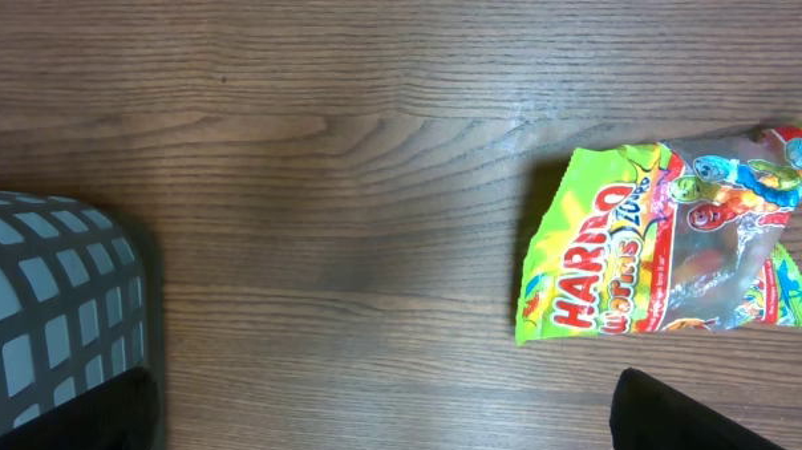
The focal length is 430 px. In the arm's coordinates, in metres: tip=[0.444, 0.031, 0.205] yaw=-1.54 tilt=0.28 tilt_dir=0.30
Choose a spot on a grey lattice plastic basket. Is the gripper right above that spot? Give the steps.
Grey lattice plastic basket: pixel (48, 267)
Spot straight below the gripper: (399, 233)
Offset right in the image ≈ -0.160 m
Offset up in the image ≈ -0.001 m
Image right, in the arm's axes = (cos(yaw), sin(yaw)) = (cos(-1.54), sin(-1.54)) = (0.031, -1.000)
Image up, in the arm's axes = (-sin(yaw), cos(yaw)) = (1.000, 0.031)
Move = offset right × image right + offset up × image up = -0.160 × (0.031, -1.000) + (-0.001) × (1.000, 0.031) = (-0.006, 0.160) m
Goal = tip + move = (0.444, 0.031) + (-0.006, 0.160) = (0.438, 0.191) m
Length of the move = √((-0.006)² + 0.160²) = 0.160 m
Lined up (within 0.02 m)? 0.160 ≥ 0.02, so no
